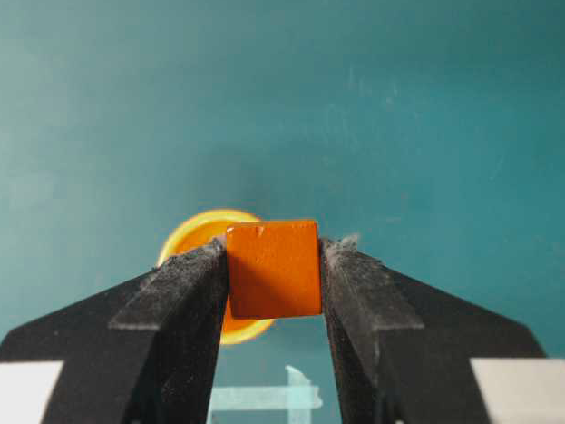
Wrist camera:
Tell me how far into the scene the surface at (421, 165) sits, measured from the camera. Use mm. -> 340
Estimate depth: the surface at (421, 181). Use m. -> 0.339
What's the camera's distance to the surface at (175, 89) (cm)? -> 33.9
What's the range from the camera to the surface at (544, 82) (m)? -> 0.347
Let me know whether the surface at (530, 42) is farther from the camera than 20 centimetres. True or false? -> true
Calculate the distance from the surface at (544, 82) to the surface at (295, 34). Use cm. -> 14.9
